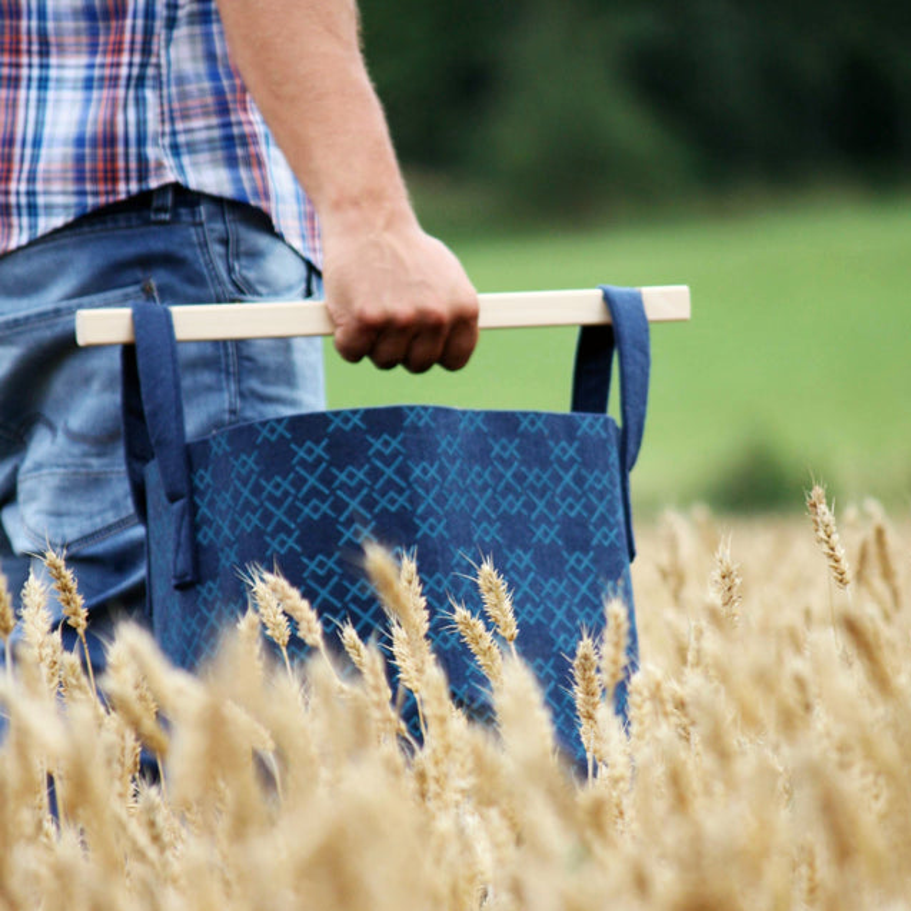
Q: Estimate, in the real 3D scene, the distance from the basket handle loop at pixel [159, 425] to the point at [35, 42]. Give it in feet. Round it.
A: 1 foot
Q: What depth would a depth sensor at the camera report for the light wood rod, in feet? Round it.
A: 5 feet
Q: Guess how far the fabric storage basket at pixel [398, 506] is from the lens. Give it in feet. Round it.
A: 5 feet
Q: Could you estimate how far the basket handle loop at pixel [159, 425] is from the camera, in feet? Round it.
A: 5 feet
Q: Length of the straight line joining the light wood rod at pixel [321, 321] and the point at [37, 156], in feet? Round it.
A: 1 foot
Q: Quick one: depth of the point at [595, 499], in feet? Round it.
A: 5 feet
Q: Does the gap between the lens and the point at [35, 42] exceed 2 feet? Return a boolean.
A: true
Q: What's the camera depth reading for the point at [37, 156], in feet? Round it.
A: 5 feet
